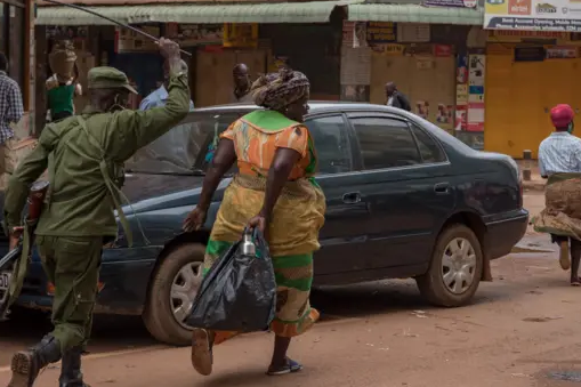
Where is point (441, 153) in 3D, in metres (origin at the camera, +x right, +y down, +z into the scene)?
(1.15, -0.31, 9.74)

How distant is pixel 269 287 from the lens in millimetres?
6562

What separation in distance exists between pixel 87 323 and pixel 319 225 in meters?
1.41

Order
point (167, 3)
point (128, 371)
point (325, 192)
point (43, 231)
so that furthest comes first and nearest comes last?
point (167, 3) → point (325, 192) → point (128, 371) → point (43, 231)

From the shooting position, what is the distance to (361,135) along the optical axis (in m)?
9.26

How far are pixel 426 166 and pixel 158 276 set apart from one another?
102 inches

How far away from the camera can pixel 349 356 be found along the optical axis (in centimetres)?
787

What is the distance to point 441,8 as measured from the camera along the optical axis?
84.7 ft

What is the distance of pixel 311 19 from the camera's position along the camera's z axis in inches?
974

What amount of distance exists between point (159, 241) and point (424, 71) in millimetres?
20499

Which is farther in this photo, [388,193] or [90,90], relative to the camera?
[388,193]

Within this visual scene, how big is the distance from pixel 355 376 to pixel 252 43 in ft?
68.9

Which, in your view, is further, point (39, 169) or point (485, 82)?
point (485, 82)

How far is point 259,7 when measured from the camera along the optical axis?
84.6 ft

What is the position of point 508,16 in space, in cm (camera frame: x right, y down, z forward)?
(446, -362, 2605)

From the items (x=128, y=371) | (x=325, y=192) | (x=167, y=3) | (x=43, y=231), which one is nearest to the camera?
(x=43, y=231)

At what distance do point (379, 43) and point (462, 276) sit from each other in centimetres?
1809

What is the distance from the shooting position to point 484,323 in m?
9.18

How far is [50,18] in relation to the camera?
2743 centimetres

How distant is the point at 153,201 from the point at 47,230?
6.06 feet

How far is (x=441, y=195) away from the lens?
9.54 metres

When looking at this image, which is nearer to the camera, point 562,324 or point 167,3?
point 562,324

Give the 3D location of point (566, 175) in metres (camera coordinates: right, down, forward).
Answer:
(2.45, -0.16, 11.31)
